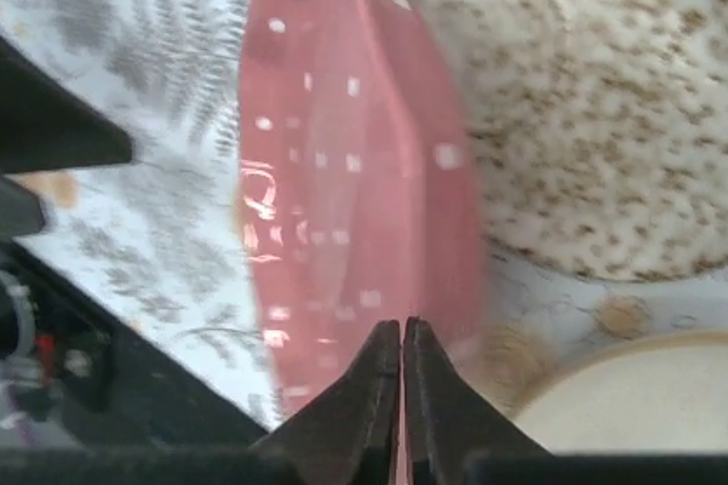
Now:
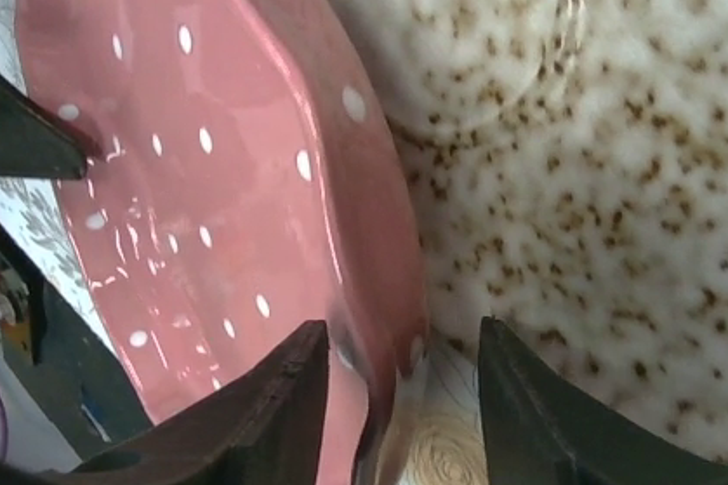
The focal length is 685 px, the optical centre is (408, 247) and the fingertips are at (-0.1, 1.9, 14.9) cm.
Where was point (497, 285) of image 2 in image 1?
[544, 210]
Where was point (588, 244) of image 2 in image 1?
[596, 165]
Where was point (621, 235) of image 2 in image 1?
[614, 153]
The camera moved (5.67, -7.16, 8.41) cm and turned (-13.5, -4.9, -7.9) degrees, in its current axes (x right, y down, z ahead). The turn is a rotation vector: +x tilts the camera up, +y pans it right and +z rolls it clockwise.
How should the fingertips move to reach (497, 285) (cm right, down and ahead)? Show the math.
Same point in image 1: (544, 210)
Lens distortion: small
Corrected for the turn = (544, 210) rotated by (13.5, 4.9, 7.9) degrees = (628, 66)
Shift in y = 66 - 285 = -219 px
Pixels from centre = 66 - 247 = -181 px
Depth = (focal length · move down - pixels from centre · move ahead) / shift = (685 · (-7.16) - (-181) · 8.41) / (-219) = (-4904.6 - (-1522.21)) / (-219) = -3382.39 / (-219) = 15.4 cm
Right of the camera = (x - centre x) · depth / focal length = (497 - 408) · 15.4 / 685 = 2.0 cm
Down from the camera = (y - centre y) · depth / focal length = (285 - 247) · 15.4 / 685 = 0.9 cm
Offset = (right, down, depth) - fingertips = (2.0, 0.9, 15.4) - (-0.1, 1.9, 14.9) = (2.1, -1.0, 0.5) cm
If I closed now, would that point be between the fingertips? maybe
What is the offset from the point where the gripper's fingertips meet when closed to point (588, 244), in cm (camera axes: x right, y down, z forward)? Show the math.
Same point in image 1: (596, 165)
Lens distortion: small
Corrected for the turn = (596, 165) rotated by (13.5, 4.9, 7.9) degrees = (695, 23)
Shift in y = 23 - 244 = -221 px
Pixels from centre = 23 - 247 = -224 px
Depth = (focal length · move down - pixels from centre · move ahead) / shift = (685 · (-7.16) - (-224) · 8.41) / (-221) = (-4904.6 - (-1883.84)) / (-221) = -3020.76 / (-221) = 13.7 cm
Right of the camera = (x - centre x) · depth / focal length = (588 - 408) · 13.7 / 685 = 3.6 cm
Down from the camera = (y - centre y) · depth / focal length = (244 - 247) · 13.7 / 685 = -0.1 cm
Offset = (right, down, depth) - fingertips = (3.6, -0.1, 13.7) - (-0.1, 1.9, 14.9) = (3.7, -2.0, -1.2) cm
If I closed now, would that point be between the fingertips? no
